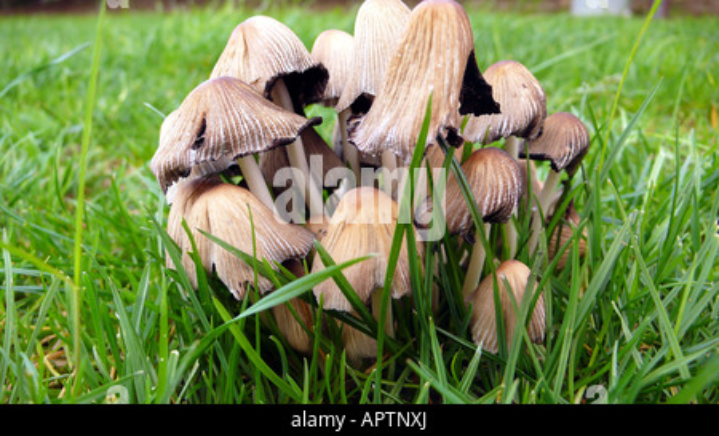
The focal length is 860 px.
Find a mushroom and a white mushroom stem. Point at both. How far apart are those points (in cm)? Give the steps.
Mushroom: at (277, 77), depth ~ 26.3 cm
White mushroom stem: at (299, 155), depth ~ 28.3 cm
Difference across the image ~ 2.3 cm
Depth difference = 28.3 - 26.3 = 2.0 cm
Straight-line distance = sqrt(difference across the image**2 + depth difference**2) = sqrt(2.3**2 + 2.0**2) = 3.0 cm
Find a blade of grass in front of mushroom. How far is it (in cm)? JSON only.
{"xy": [400, 238], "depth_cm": 24.0}
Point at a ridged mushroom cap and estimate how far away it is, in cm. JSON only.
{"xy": [221, 130], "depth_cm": 24.5}
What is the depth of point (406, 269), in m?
0.258
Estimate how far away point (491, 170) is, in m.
0.253
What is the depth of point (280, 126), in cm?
25.0
